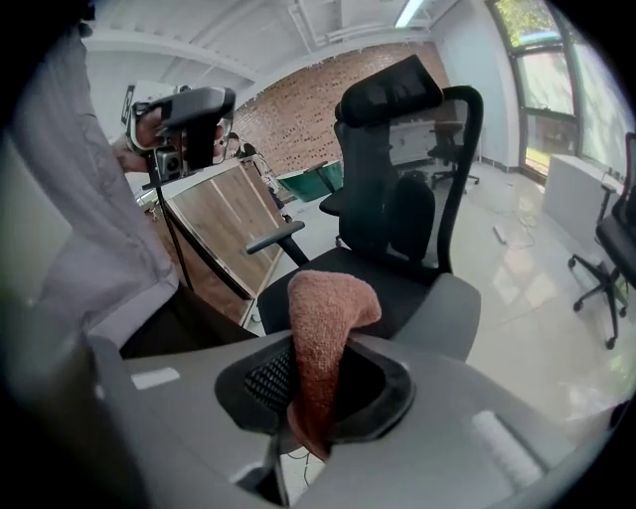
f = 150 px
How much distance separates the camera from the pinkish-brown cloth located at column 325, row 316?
roughly 2.9 in
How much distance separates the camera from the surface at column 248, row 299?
roughly 39.7 in
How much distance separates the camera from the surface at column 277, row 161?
roughly 113.2 in
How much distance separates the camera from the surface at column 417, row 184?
roughly 13.6 in
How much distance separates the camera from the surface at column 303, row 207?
roughly 109.6 in
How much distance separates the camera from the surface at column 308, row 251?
roughly 62.1 in
